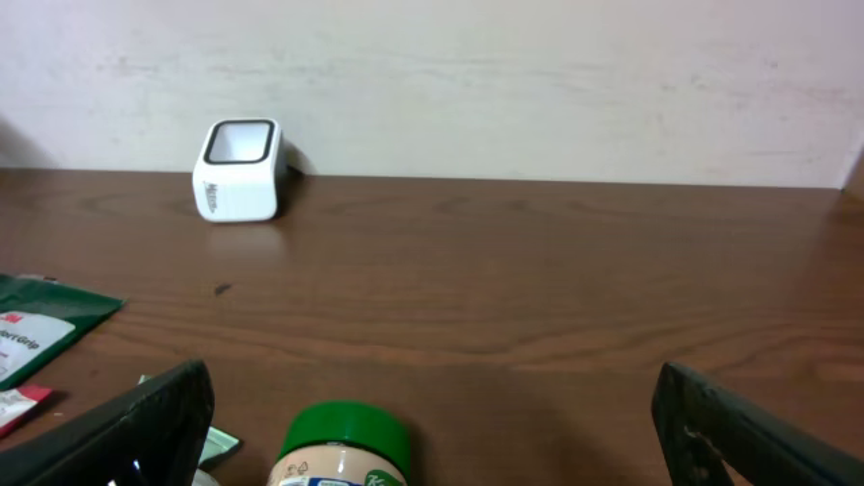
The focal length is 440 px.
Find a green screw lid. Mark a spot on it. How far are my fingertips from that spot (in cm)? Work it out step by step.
Where the fingertips would meet: at (427, 402), depth ~ 9.5 cm
Green screw lid: at (348, 423), depth ~ 20.5 cm
Forward = object depth - fingertip depth = 20.5 - 9.5 = 11.0 cm
Right of the fingertips ~ -3.7 cm
Down from the fingertips ~ 5.1 cm
Distance = sqrt(forward**2 + right**2 + down**2) = sqrt(11.0**2 + (-3.7)**2 + 5.1**2) = 12.7 cm
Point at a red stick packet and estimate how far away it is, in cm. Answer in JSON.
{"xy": [22, 404], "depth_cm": 27.4}
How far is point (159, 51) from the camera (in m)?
0.555
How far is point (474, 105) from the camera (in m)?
0.573
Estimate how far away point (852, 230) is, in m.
0.514
